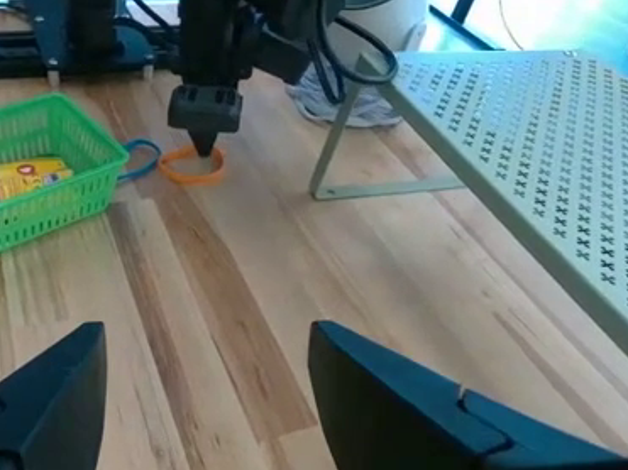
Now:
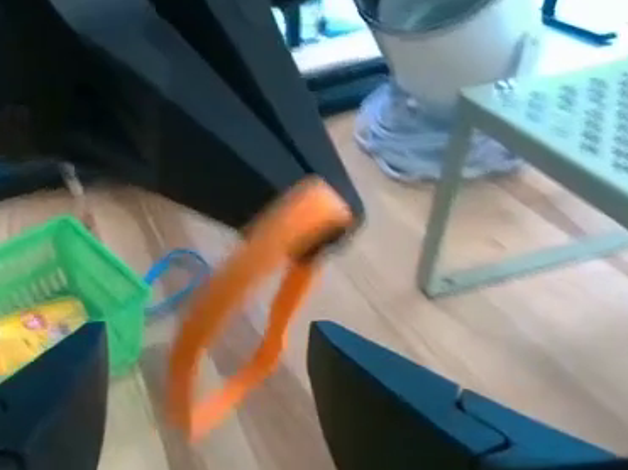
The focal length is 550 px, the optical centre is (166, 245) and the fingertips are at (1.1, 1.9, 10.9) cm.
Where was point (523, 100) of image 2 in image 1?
[410, 74]
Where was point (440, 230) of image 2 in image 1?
[329, 157]
